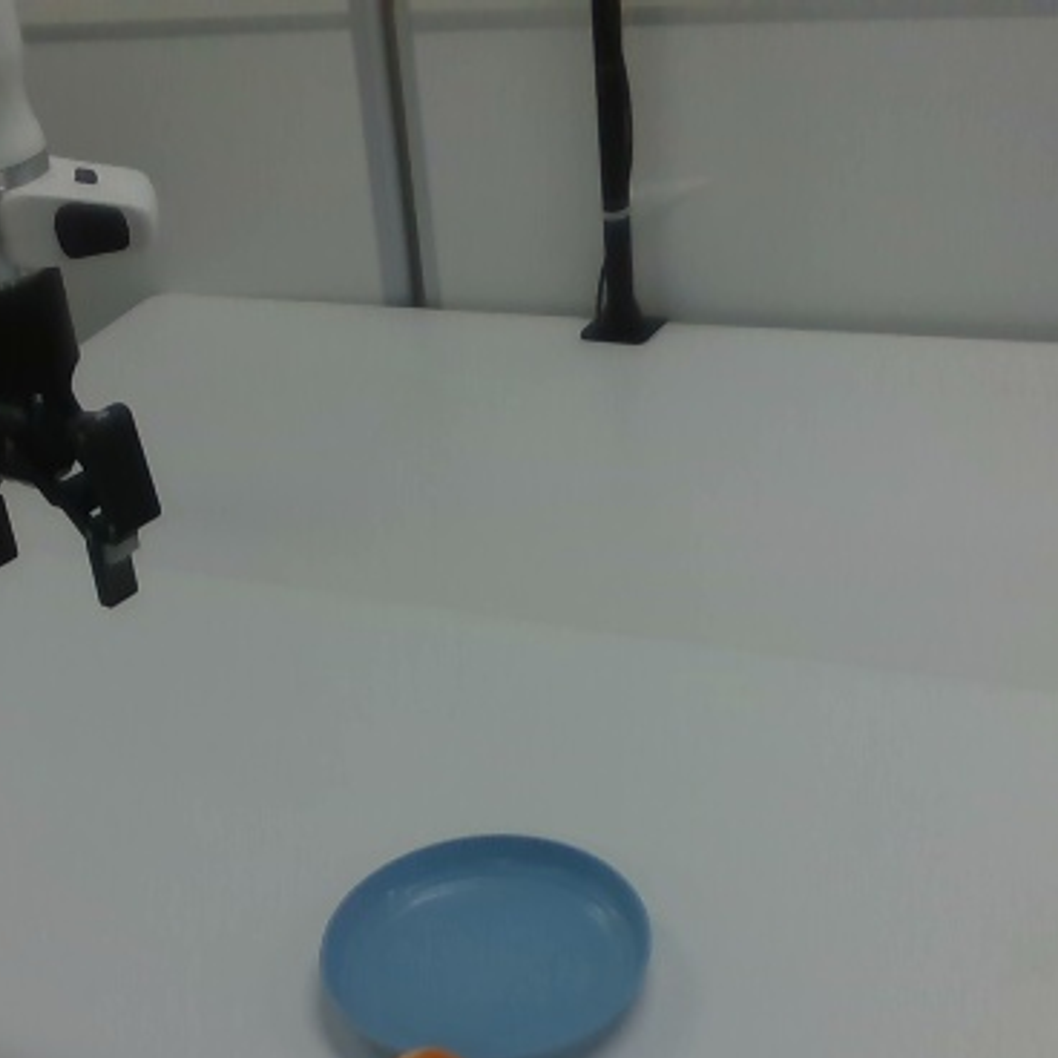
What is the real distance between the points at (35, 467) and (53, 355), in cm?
5.5
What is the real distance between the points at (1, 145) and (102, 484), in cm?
15.7
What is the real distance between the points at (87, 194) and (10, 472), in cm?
15.2
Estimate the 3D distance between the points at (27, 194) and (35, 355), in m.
0.08
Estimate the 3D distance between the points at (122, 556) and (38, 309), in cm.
12.6
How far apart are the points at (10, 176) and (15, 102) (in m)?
0.03
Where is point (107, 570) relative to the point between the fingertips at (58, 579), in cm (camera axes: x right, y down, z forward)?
3.2, -0.2, -4.3
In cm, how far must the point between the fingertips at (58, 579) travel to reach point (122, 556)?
6.2
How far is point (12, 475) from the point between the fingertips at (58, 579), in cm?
6.5
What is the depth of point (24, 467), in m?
0.85
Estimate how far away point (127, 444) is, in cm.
82.7
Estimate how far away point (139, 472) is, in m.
0.83
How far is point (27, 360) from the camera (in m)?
0.81
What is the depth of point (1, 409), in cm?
84.5
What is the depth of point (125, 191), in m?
0.79
